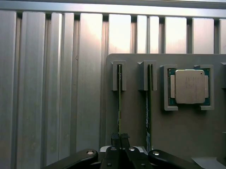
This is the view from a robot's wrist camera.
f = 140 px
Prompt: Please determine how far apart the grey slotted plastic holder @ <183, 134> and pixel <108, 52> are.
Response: ~15.1cm

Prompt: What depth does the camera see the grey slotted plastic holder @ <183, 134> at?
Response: ~18.6cm

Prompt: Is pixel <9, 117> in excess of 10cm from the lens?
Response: Yes

